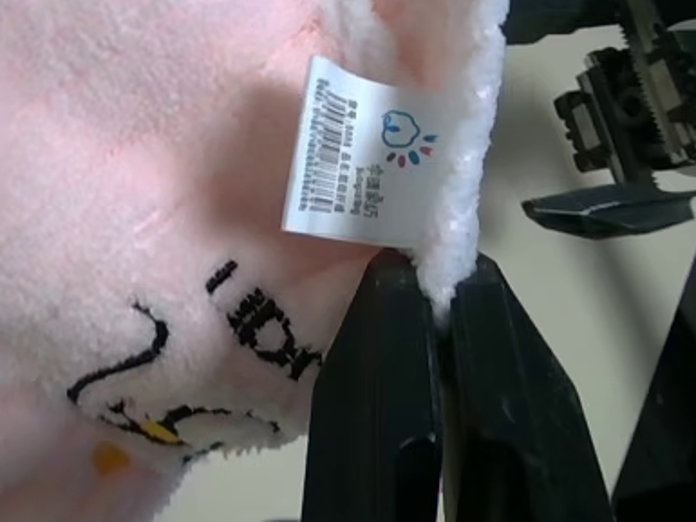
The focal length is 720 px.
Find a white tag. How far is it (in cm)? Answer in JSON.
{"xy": [369, 138], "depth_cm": 12.1}
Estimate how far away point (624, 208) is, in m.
0.26
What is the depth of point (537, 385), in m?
0.09
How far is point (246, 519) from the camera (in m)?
0.20
